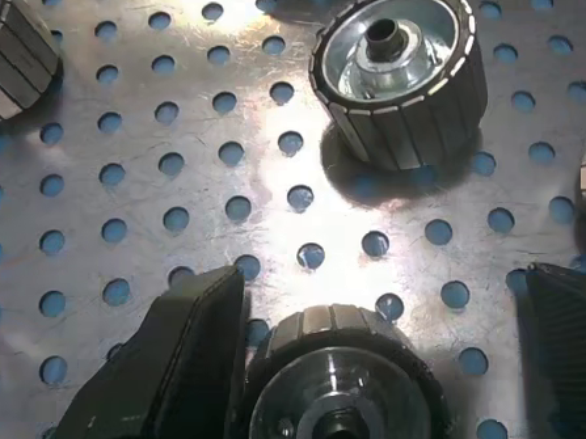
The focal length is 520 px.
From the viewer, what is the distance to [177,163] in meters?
0.131

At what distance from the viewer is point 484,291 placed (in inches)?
4.33

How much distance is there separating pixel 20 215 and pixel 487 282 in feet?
0.369

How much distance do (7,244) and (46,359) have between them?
0.031 meters

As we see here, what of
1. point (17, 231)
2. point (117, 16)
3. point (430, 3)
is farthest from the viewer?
point (117, 16)

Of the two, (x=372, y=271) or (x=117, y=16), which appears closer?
(x=372, y=271)

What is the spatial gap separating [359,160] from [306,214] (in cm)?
1.9

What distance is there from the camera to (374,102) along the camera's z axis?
0.333 ft

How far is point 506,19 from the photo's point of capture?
13.4 centimetres

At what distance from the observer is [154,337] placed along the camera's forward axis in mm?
77

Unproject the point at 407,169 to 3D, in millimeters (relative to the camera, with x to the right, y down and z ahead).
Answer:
(27, -12, 123)

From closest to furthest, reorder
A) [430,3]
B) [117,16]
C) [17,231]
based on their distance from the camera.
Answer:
1. [430,3]
2. [17,231]
3. [117,16]

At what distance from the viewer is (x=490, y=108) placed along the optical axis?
0.125m

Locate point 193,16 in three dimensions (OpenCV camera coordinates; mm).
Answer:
(-28, -57, 147)

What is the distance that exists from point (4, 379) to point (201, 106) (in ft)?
0.258

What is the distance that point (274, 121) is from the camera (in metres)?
0.131

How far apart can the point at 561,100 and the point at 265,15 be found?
0.081 meters

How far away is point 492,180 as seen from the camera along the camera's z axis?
11.9 centimetres

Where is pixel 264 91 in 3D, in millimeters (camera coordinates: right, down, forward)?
(-7, -33, 135)

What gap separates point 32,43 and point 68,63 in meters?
0.014

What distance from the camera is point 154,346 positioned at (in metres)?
0.074

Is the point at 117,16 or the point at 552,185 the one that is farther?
the point at 117,16
